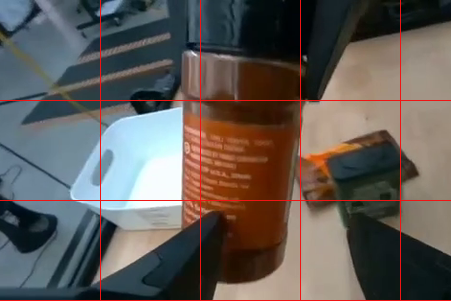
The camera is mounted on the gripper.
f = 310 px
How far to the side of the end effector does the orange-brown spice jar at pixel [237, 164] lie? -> Left: 17 mm
